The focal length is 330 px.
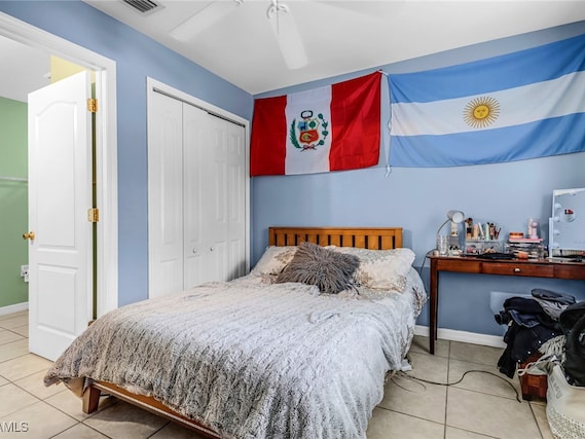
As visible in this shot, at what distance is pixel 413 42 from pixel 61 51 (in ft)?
8.54

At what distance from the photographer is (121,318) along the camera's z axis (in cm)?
178

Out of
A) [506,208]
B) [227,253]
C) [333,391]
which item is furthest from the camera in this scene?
[227,253]

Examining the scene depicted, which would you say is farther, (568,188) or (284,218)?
(284,218)

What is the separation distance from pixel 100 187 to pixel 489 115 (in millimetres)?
3082

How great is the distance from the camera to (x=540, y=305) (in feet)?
6.89

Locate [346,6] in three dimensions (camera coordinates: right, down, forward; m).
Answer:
(0.37, -1.45, 2.27)

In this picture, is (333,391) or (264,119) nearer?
(333,391)

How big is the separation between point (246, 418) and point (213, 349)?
31 cm

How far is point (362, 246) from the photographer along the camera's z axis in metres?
3.26

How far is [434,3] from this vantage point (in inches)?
89.3

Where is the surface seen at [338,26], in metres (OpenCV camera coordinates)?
(0.35, -1.46, 2.52)

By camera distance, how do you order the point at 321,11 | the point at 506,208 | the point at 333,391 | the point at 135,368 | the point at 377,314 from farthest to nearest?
the point at 506,208 > the point at 321,11 > the point at 377,314 > the point at 135,368 > the point at 333,391

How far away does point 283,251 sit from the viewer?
311cm

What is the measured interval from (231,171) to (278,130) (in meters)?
0.69

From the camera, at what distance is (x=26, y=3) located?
1878 mm

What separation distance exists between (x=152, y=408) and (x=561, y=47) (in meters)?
3.60

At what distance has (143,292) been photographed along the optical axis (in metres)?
2.56

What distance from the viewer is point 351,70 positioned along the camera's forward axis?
3.28 metres

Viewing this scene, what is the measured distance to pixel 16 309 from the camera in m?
3.93

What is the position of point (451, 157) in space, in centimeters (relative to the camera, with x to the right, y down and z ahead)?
(137, -53, 290)

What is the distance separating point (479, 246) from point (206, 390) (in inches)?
96.7

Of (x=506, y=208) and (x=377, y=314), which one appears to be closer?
(x=377, y=314)
